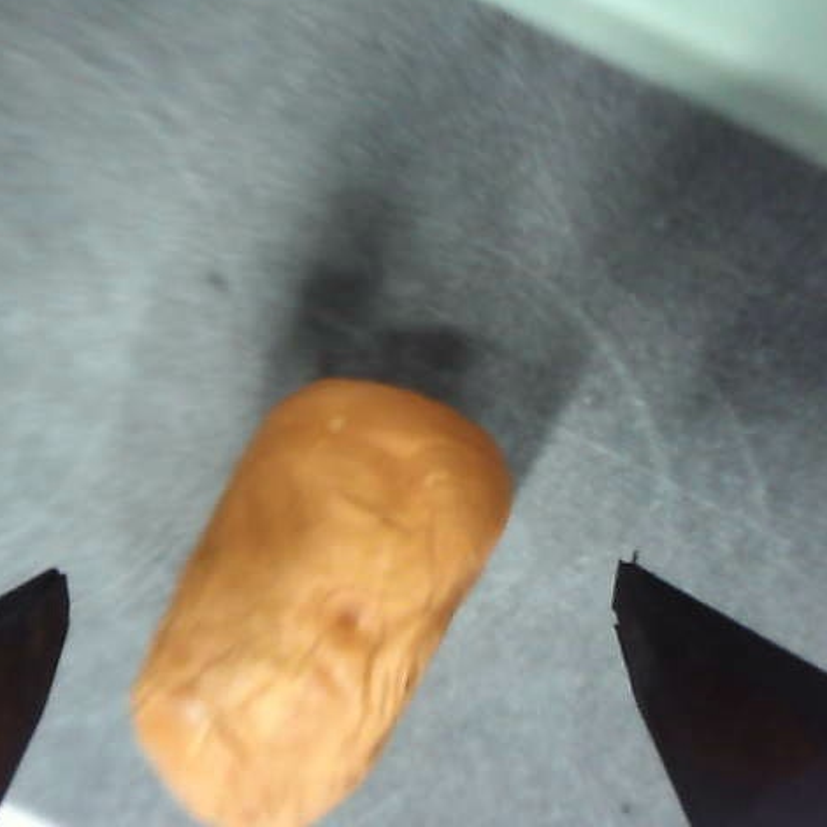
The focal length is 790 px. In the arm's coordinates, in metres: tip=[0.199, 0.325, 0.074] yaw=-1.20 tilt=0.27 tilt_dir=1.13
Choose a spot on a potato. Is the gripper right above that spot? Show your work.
Potato: pixel (323, 590)
Where the gripper would land: (346, 593)
Offset right in the image ≈ -0.003 m
Offset up in the image ≈ 0.000 m
Image right, in the arm's axes = (cos(yaw), sin(yaw)) = (cos(-1.20), sin(-1.20)) = (0.362, -0.932)
Image up, in the arm's axes = (-sin(yaw), cos(yaw)) = (0.932, 0.362)
Move = offset right * image right + offset up * image up = -0.003 * (0.362, -0.932) + 0.000 * (0.932, 0.362) = (-0.001, 0.003) m
Goal = tip + move = (0.199, 0.325) + (-0.001, 0.003) = (0.198, 0.328) m
Length of the move = sqrt((-0.001)^2 + 0.003^2) = 0.003 m
Lined up (within 0.02 m)? 0.003 < 0.02, so yes
